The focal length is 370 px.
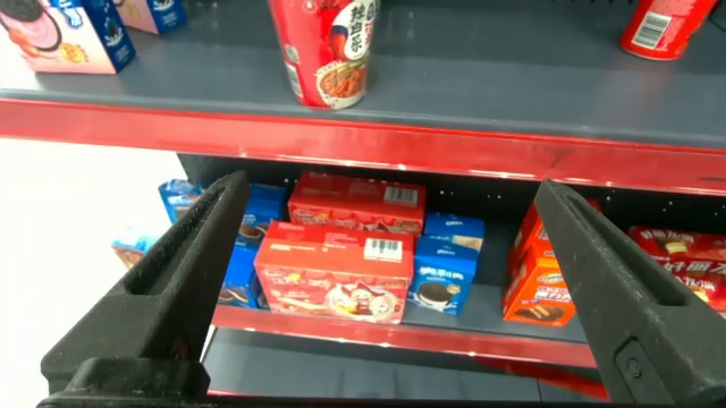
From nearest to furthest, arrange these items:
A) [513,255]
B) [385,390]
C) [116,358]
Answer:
[116,358] < [513,255] < [385,390]

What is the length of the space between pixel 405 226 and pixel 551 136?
1.046ft

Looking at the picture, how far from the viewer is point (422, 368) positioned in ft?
3.171

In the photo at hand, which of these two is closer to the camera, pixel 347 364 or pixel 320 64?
pixel 320 64

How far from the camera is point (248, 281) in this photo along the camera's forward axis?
2.021 ft

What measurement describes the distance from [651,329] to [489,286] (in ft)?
2.176

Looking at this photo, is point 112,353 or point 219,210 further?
point 219,210

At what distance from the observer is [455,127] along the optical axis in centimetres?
33.9

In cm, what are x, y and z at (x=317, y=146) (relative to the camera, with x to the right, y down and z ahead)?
(-4.1, -5.8, 35.5)

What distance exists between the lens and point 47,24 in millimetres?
375

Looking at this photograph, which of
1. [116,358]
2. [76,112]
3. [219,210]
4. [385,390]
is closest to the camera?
[116,358]

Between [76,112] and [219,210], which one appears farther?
[76,112]

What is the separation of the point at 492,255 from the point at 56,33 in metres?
0.723

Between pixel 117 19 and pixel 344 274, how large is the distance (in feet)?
1.342

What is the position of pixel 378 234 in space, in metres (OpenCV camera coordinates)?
(0.027, 0.041, 0.597)

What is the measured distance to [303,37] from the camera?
29.7 cm

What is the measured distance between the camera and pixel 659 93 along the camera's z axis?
377mm

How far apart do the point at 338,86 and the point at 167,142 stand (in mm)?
183

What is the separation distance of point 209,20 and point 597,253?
21.43 inches

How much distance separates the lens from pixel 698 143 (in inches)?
12.84

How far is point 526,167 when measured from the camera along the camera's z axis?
0.342 meters

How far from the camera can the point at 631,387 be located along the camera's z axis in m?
0.080

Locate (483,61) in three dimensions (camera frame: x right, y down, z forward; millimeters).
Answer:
(137, -164, 420)
